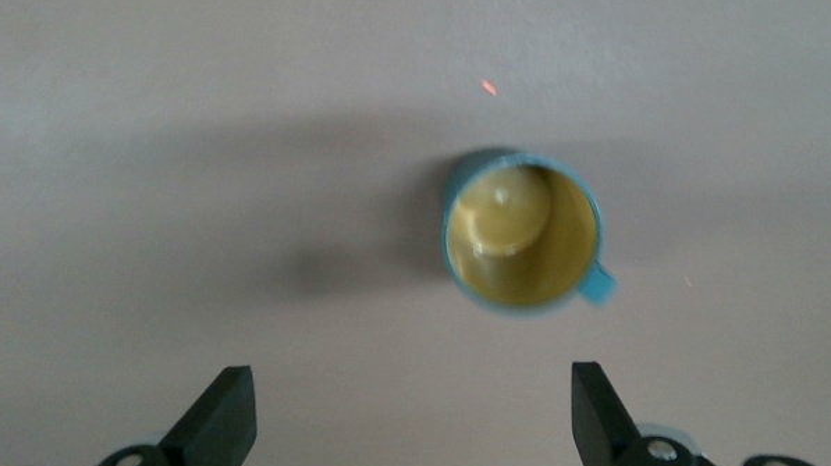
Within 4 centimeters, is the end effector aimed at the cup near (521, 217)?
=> no
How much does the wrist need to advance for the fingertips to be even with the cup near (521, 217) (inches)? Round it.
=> 8
